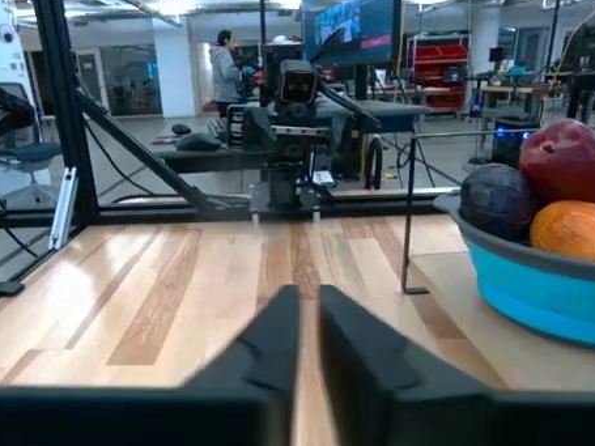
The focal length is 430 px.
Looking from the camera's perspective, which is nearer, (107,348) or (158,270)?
(107,348)

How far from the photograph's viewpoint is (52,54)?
657 mm

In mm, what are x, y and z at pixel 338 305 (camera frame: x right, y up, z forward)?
(9, -18, 93)

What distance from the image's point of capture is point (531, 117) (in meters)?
4.23

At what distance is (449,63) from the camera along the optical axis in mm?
4554

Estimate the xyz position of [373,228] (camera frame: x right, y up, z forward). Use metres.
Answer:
(0.122, -0.009, 0.706)

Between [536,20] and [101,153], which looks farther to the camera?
[536,20]

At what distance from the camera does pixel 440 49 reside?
14.792 ft

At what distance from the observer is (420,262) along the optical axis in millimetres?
478

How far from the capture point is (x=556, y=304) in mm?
311

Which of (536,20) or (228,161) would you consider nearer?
(228,161)

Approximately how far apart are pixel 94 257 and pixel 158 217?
162mm

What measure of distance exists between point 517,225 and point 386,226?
1.225 feet

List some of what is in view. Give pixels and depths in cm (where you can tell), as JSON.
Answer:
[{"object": "bowl", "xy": [569, 300], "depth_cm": 30.1}, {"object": "person", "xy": [225, 64]}]

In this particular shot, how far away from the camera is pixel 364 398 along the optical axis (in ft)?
0.21

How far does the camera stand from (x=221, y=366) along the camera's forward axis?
6.4 cm

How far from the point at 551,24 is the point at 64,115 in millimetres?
5096

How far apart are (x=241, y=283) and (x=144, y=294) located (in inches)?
4.66
